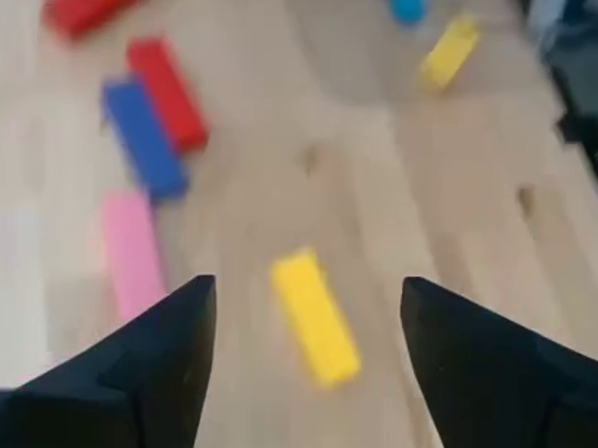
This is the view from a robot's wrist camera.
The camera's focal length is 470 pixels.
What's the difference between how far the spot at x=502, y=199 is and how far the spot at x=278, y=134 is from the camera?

0.050 meters

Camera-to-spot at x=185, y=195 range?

0.271 meters

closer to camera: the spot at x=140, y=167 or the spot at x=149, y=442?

The spot at x=149, y=442

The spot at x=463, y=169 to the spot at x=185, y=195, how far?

0.209 meters

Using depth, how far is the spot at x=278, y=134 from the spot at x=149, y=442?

0.262 meters

